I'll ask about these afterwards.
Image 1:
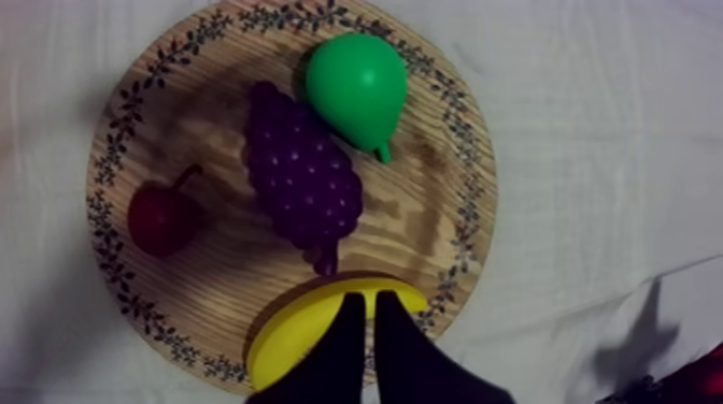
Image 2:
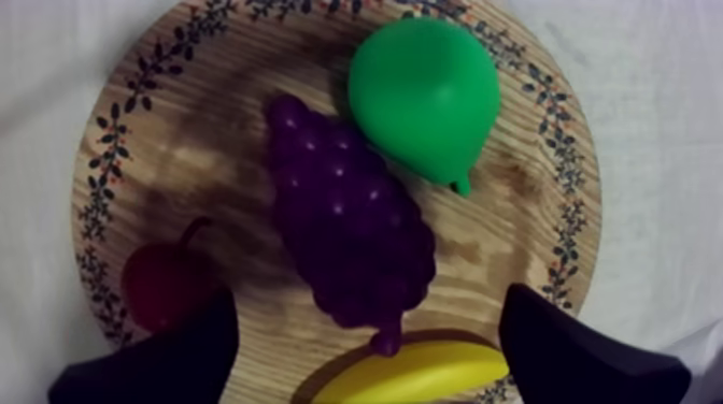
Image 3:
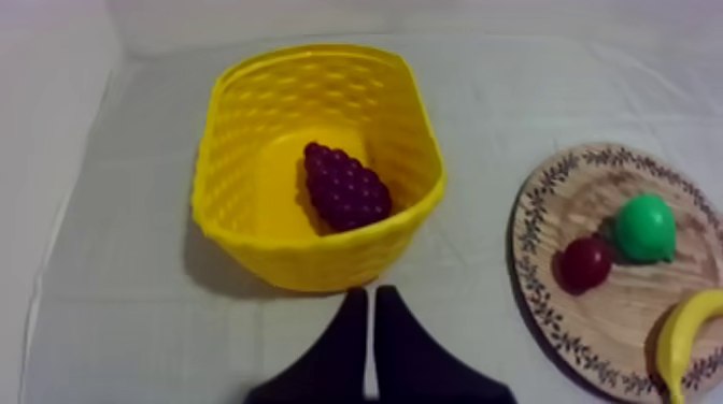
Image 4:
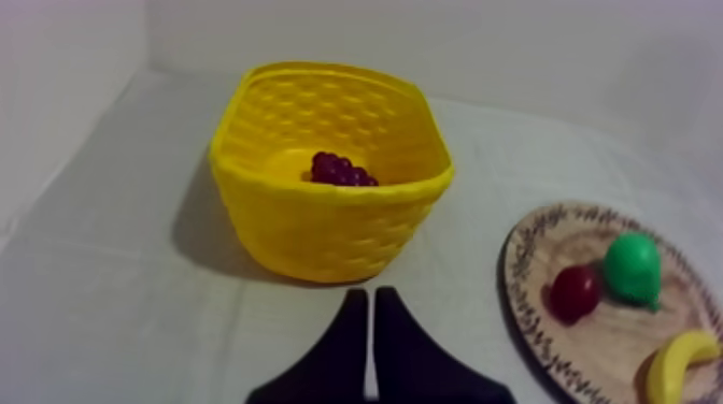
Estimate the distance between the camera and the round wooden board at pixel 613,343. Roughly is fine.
34 centimetres

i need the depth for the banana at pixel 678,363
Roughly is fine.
28 centimetres

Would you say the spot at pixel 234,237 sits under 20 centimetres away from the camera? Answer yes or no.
no

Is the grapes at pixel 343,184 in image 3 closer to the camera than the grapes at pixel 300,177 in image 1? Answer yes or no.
no

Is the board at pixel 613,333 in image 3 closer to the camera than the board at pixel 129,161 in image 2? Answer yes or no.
no

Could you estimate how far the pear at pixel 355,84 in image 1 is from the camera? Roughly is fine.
25 centimetres

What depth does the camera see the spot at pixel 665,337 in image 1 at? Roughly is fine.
43 centimetres

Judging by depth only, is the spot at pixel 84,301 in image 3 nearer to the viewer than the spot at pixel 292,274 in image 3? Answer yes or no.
no

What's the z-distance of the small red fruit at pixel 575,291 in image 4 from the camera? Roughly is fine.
34 centimetres

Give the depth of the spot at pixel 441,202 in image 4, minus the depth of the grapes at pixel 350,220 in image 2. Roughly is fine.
29 centimetres

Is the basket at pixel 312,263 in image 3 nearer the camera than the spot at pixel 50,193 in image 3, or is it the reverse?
the basket at pixel 312,263 in image 3

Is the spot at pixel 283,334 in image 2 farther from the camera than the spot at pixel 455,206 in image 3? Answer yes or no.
no

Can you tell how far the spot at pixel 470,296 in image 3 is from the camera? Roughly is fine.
37 centimetres

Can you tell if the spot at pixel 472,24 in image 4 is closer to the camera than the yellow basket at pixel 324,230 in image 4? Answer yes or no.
no

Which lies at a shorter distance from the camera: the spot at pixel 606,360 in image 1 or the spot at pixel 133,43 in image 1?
the spot at pixel 133,43 in image 1

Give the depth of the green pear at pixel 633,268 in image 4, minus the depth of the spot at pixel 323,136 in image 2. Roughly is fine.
18 centimetres

